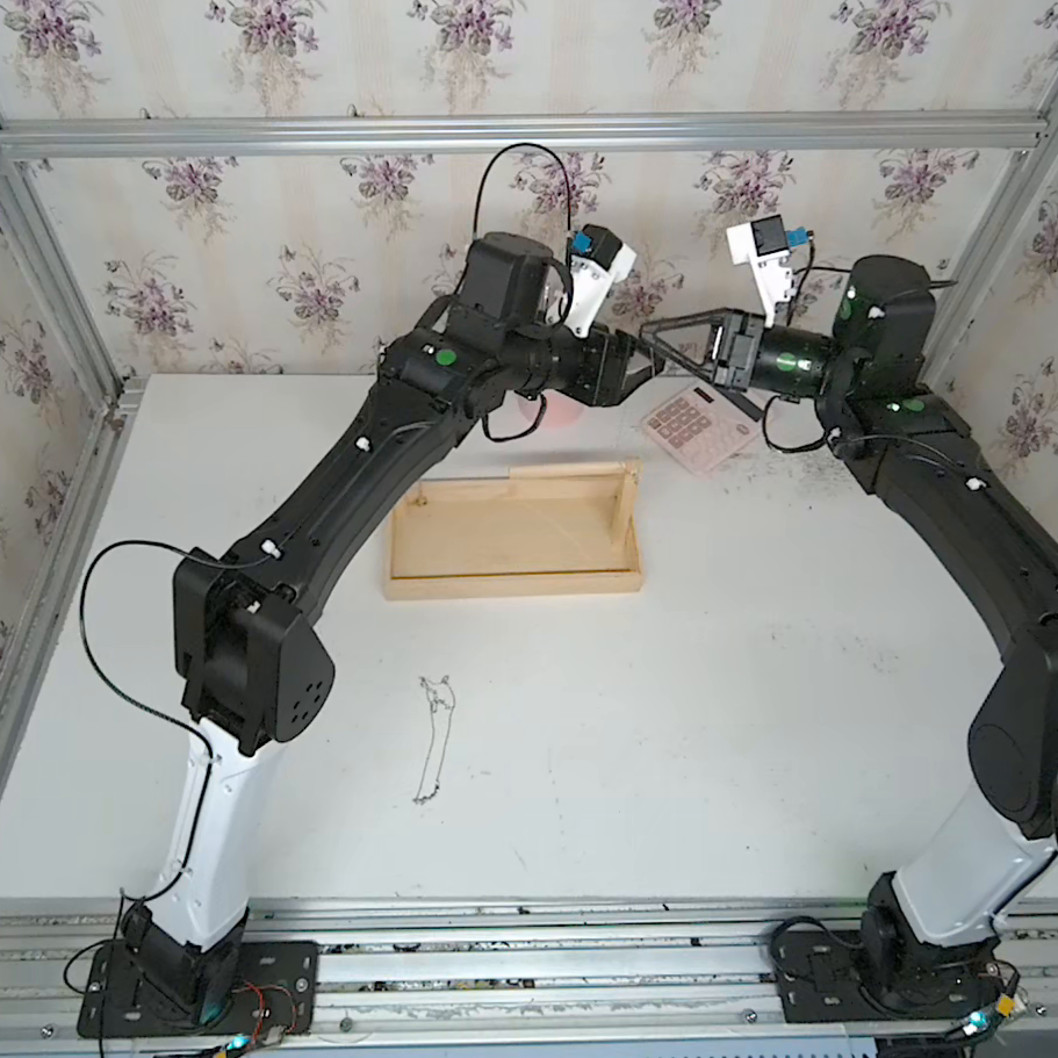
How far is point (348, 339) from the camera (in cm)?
121.2
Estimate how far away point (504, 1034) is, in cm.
73.3
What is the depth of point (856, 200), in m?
1.070
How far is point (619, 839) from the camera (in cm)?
84.1
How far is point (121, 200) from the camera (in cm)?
104.0
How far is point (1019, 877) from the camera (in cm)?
55.7
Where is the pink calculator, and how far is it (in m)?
(697, 426), 1.159 m
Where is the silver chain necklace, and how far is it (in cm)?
(441, 699), 92.2 cm
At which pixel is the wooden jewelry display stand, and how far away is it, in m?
(574, 530), 1.067 m
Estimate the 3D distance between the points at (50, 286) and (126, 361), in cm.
16.3
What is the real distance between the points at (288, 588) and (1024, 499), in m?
0.957
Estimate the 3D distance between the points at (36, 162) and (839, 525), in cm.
108.2
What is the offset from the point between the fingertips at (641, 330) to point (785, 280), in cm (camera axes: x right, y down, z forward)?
11.4, -3.6, -4.1
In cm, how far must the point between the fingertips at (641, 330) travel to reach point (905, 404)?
22.4
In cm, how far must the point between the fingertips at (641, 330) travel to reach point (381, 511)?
31.2
